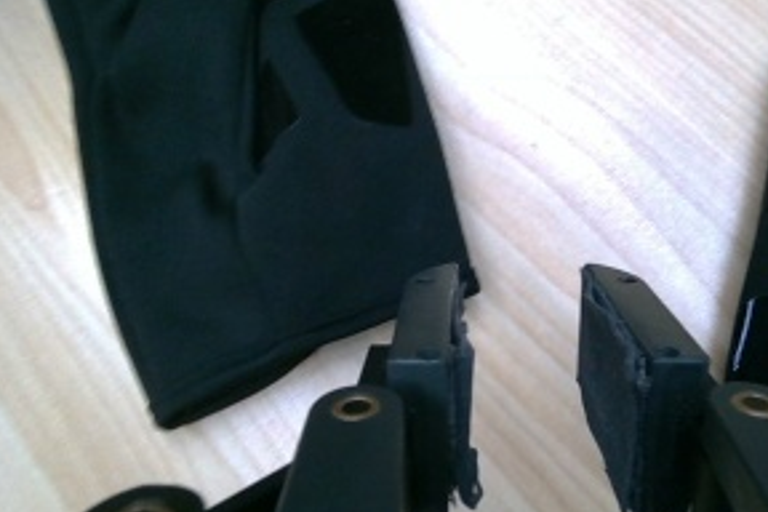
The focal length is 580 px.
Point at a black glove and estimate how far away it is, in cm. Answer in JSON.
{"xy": [273, 209], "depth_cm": 14.9}
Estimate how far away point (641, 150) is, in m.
0.164
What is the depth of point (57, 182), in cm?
17.0
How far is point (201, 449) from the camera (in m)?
0.152
